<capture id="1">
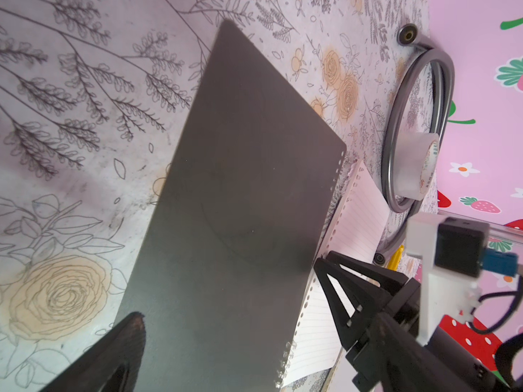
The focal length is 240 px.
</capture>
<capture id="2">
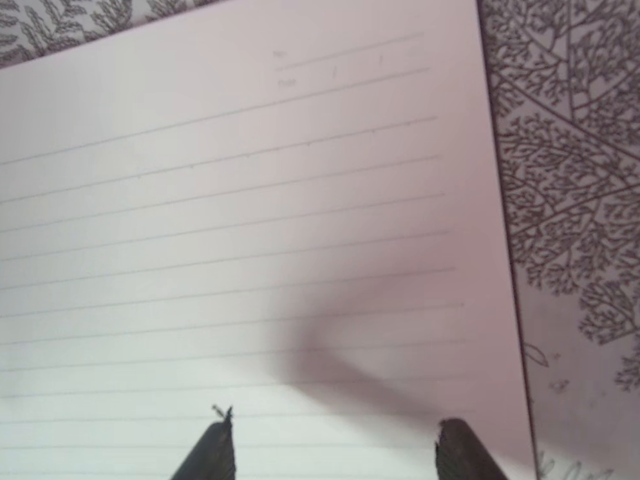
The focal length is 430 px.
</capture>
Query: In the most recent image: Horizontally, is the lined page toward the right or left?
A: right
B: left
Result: B
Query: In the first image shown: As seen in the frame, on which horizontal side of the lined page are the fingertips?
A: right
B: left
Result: B
